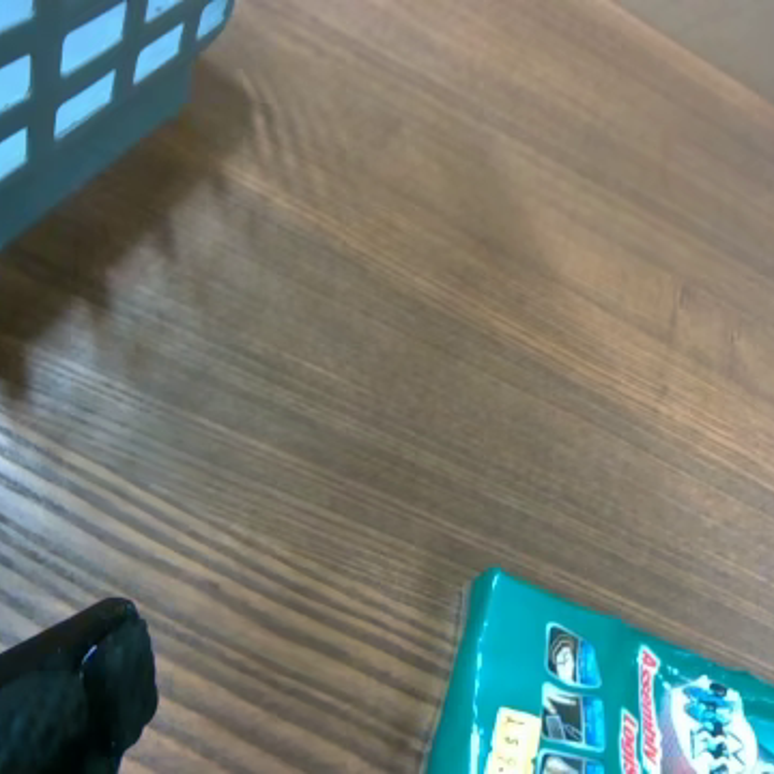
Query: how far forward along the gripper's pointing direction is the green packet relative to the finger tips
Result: 66 mm.
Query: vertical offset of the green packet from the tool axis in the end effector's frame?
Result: Down by 91 mm.
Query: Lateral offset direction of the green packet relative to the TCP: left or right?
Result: Right.
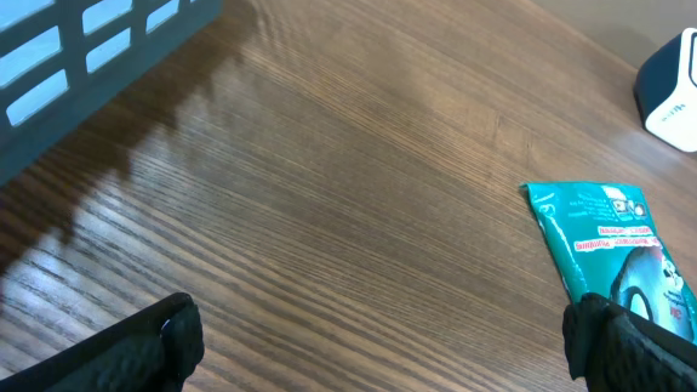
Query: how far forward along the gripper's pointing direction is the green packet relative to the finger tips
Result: 166 mm.
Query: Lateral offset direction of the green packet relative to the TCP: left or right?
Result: Right.
